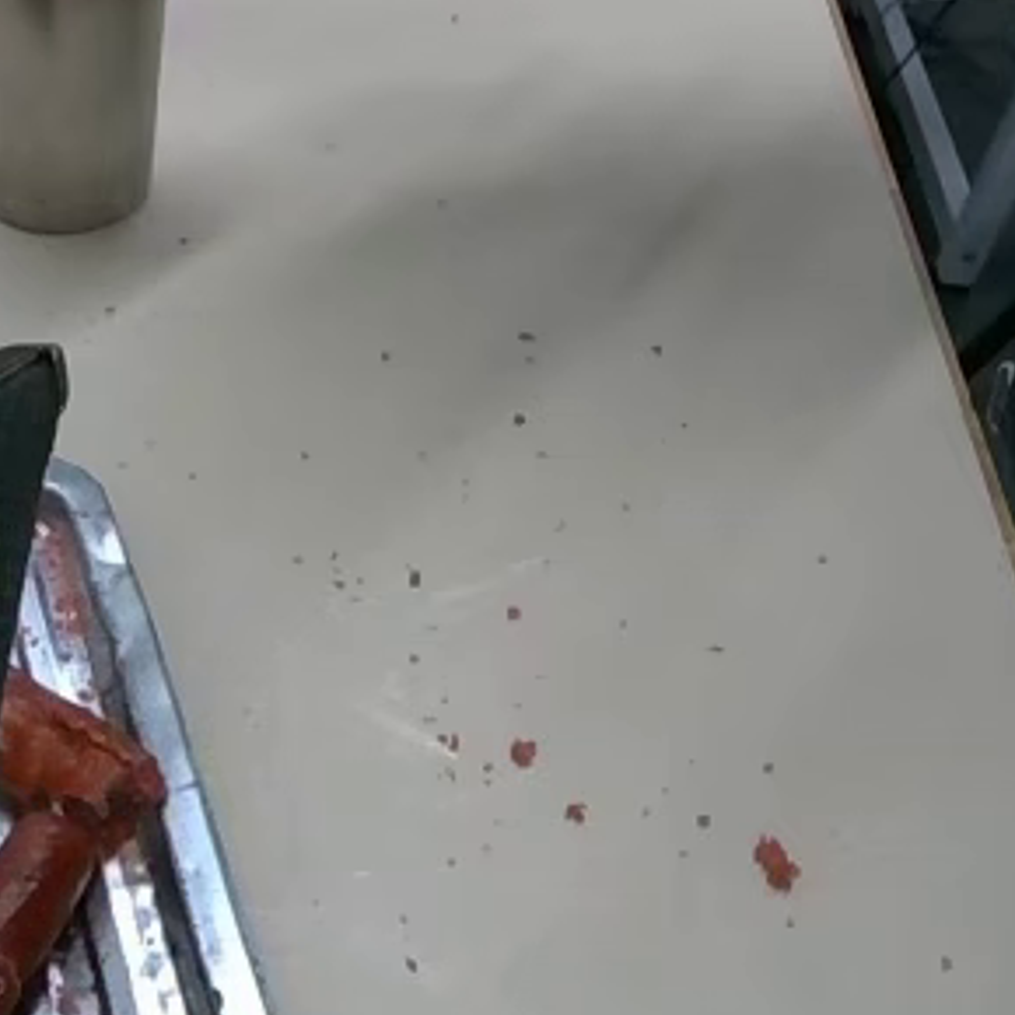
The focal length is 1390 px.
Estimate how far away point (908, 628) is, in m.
0.300
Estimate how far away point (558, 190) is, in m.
0.413
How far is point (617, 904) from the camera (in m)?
0.242
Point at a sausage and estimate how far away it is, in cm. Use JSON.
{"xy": [61, 757], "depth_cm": 23.3}
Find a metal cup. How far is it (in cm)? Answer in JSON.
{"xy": [54, 15], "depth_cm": 32.9}
